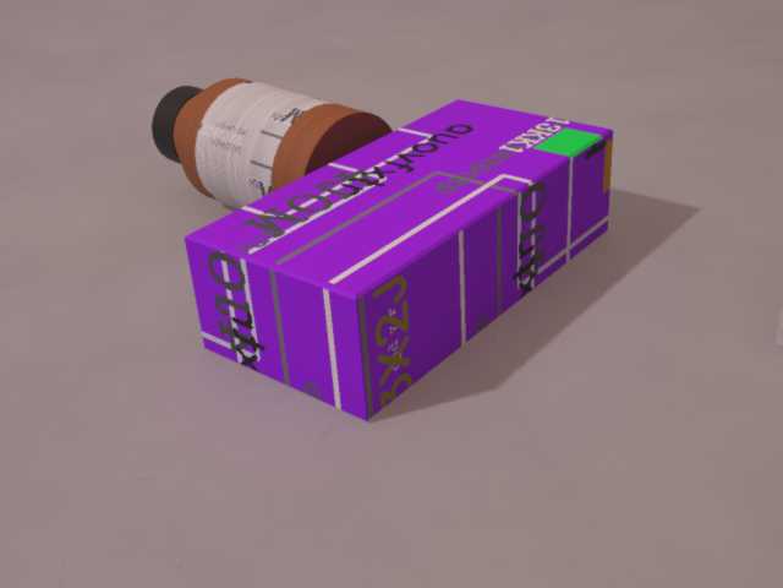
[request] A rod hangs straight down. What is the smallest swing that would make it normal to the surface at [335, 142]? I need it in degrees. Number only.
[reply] 90
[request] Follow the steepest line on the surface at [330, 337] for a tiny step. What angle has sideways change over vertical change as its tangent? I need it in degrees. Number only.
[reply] 0
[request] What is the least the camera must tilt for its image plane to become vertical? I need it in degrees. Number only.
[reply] 30
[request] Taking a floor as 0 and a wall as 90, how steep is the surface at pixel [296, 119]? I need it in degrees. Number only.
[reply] 23
